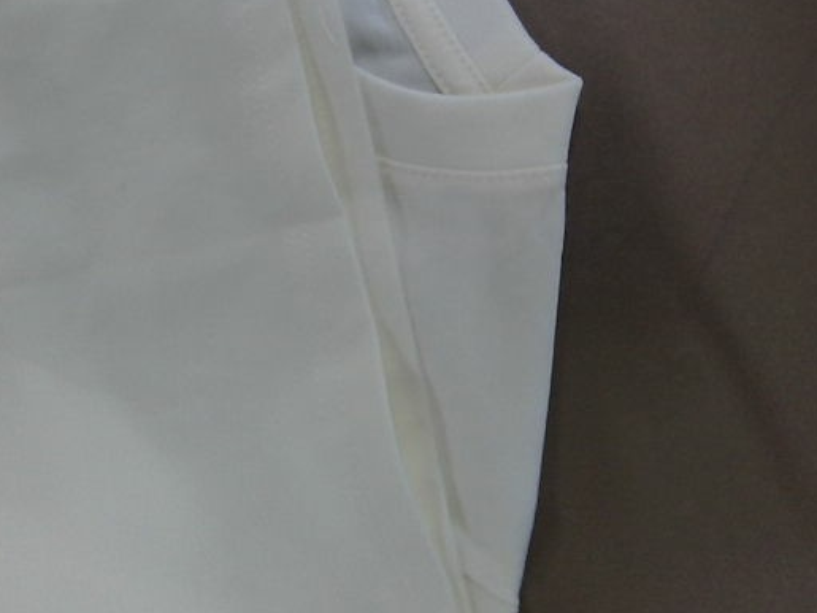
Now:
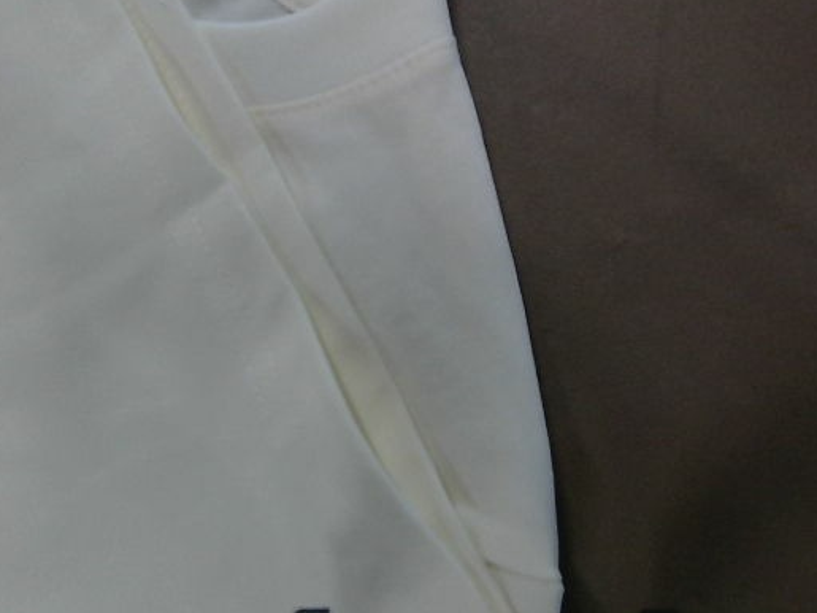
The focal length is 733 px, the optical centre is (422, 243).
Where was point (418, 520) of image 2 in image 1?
[420, 529]
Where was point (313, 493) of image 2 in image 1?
[343, 484]
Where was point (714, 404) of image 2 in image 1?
[666, 510]
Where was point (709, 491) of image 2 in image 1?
[640, 570]
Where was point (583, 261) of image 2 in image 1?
[607, 374]
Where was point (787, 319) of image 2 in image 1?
[741, 467]
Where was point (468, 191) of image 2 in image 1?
[538, 292]
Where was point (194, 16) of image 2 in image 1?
[354, 60]
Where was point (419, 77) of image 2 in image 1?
[529, 186]
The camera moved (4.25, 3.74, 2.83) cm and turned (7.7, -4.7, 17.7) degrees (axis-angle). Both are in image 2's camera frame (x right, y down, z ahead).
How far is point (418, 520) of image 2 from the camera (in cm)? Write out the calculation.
Match in image 1: (420, 529)
Lens distortion: small
With the camera's turn undone = (420, 529) rotated by (-7.7, 4.7, -17.7) degrees = (591, 627)
Disparity in x = 591 - 418 = 173 px
Pixels from centre = 591 - 422 = 169 px
Depth = (focal length * move right - pixels from centre * move ahead) / disparity = (733 * 4.25 - 169 * 2.83) / 173 = (3115.25 - 478.27) / 173 = 2636.98 / 173 = 15.2 cm
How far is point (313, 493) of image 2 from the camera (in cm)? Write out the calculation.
Match in image 1: (343, 484)
Lens distortion: small
With the camera's turn undone = (343, 484) rotated by (-7.7, 4.7, -17.7) degrees = (497, 601)
Disparity in x = 497 - 313 = 184 px
Pixels from centre = 497 - 422 = 75 px
Depth = (focal length * move right - pixels from centre * move ahead) / disparity = (733 * 4.25 - 75 * 2.83) / 184 = (3115.25 - 212.25) / 184 = 2903 / 184 = 15.8 cm
